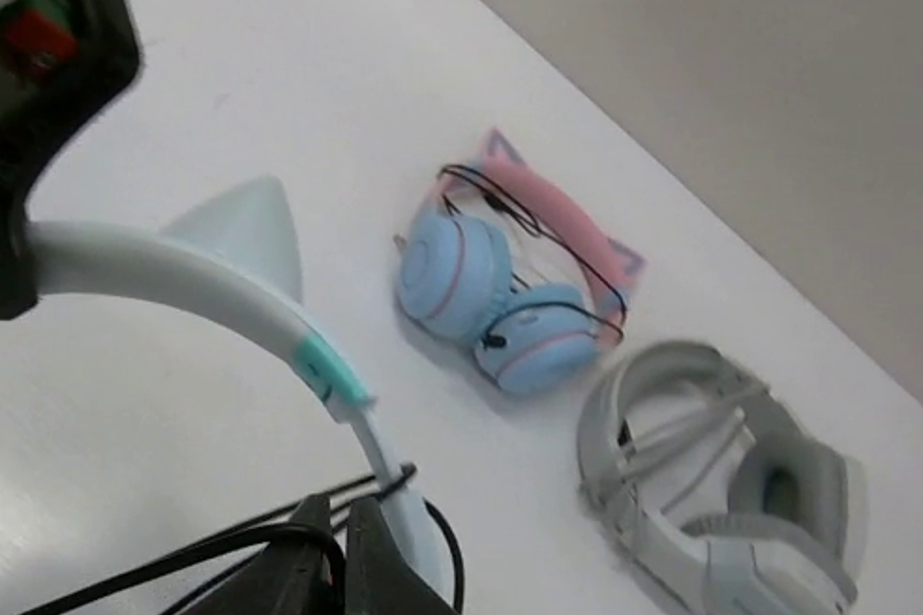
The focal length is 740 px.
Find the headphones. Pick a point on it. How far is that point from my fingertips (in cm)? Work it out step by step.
Where the fingertips would meet: pixel (340, 513), depth ≈ 14.9 cm
Headphones: pixel (758, 569), depth ≈ 44.6 cm
Ahead = object depth − fingertip depth = 44.6 − 14.9 = 29.7 cm
Right of the fingertips ≈ 24.4 cm
Down from the fingertips ≈ 7.3 cm
Distance = √(ahead² + right² + down²) = √(29.7² + 24.4² + 7.3²) = 39.1 cm
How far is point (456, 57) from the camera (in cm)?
65.2
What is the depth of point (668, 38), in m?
0.630
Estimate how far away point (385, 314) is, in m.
0.515
